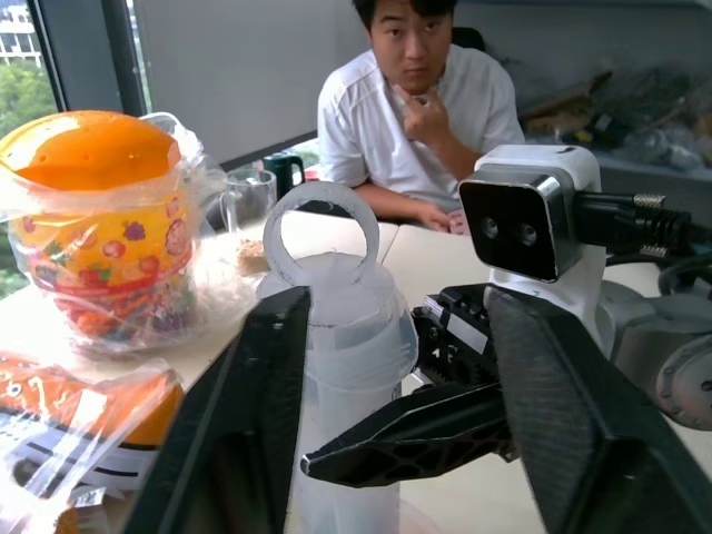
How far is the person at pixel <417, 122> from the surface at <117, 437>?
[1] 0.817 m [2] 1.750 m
1
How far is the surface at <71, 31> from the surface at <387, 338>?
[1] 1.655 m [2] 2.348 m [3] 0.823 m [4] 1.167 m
4
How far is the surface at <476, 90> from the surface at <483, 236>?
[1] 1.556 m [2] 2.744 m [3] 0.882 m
3
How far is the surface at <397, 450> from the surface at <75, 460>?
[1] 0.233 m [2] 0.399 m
1
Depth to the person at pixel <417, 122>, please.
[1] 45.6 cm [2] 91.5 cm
2
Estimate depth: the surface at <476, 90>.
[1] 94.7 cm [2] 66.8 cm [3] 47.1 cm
1
